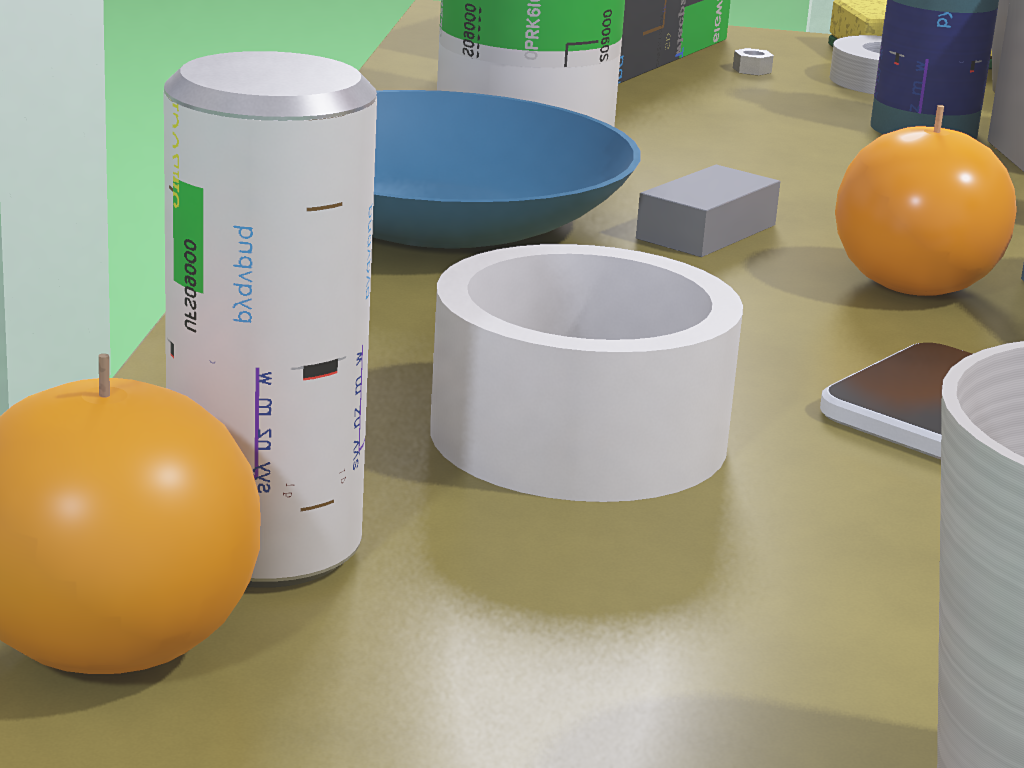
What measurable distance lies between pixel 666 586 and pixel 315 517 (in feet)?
0.323

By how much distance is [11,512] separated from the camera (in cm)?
44.3

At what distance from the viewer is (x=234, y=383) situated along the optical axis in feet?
1.624

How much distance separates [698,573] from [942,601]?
129 millimetres

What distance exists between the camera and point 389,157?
863 millimetres

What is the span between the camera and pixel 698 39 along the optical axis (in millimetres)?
1131

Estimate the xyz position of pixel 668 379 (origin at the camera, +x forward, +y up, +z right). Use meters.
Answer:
(0.572, 0.001, 0.046)

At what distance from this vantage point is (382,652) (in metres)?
0.495

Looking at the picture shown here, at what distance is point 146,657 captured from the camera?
0.459 metres

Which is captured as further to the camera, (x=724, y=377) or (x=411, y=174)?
(x=411, y=174)

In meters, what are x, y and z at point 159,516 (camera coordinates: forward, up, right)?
(0.445, -0.030, -0.080)

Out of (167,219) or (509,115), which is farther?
(509,115)

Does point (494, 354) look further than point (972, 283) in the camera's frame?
No

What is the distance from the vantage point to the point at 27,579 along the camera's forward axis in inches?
17.42

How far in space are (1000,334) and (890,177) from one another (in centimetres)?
7.2

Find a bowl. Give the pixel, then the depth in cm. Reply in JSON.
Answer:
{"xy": [488, 166], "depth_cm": 86.4}

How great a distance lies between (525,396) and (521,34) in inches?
14.51

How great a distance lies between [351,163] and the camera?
1.588 feet
